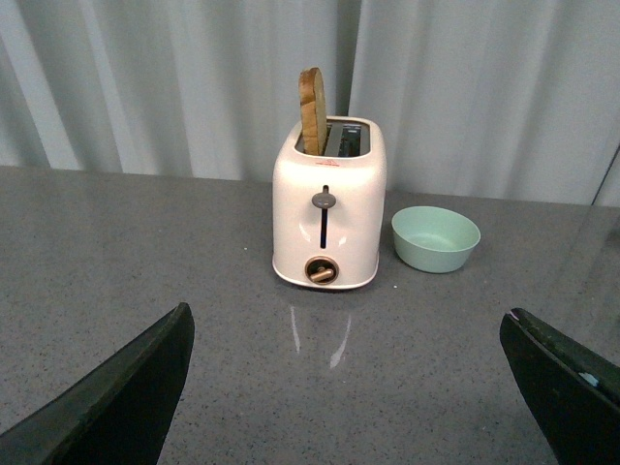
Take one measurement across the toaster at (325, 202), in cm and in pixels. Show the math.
Real span ~ 11.9 cm
Edges: (273, 201), (383, 204)
Span in the image = sqrt((383 - 273)**2 + (204 - 201)**2) = 110 px
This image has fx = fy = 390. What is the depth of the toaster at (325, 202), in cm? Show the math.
Depth = focal length * real span / span in the image = 390 * 11.9 / 110 = 42.2 cm
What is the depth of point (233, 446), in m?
0.31
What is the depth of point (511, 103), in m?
0.63
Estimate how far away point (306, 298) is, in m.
0.47
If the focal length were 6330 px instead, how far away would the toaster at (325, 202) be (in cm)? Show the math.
Depth = focal length * real span / span in the image = 6330 * 11.9 / 110 = 684.8 cm
